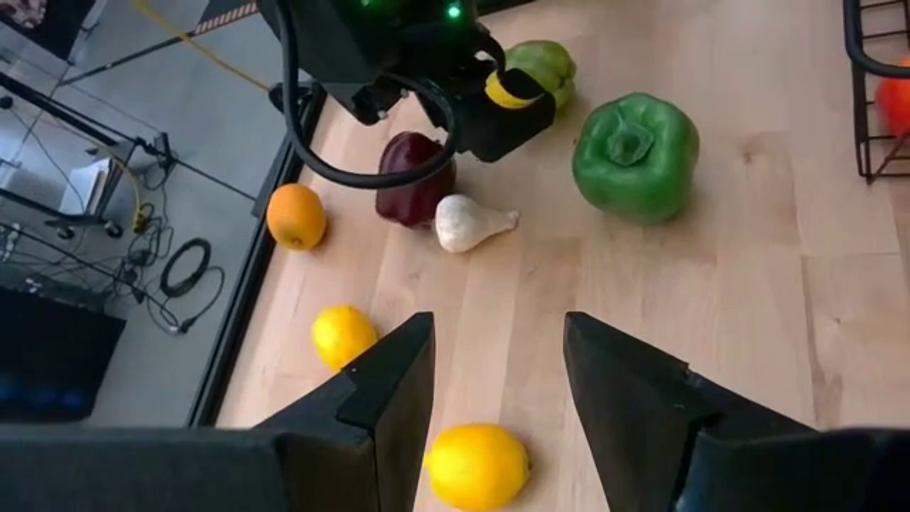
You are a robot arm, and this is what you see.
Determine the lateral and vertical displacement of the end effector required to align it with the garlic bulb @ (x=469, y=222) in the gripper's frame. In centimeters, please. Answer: left 0.2 cm; down 4.3 cm
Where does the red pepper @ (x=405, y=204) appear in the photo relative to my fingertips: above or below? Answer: above
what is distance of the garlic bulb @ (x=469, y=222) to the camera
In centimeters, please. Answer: approximately 37.3 cm
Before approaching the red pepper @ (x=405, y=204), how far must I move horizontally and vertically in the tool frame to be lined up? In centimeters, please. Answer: left 5.7 cm; down 3.5 cm
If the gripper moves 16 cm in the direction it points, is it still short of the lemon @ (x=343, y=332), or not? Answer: yes
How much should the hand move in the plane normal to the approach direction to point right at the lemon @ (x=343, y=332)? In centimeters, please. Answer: left 10.6 cm; down 12.8 cm
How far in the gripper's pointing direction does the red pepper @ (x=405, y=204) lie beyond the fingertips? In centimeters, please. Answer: approximately 29.8 cm
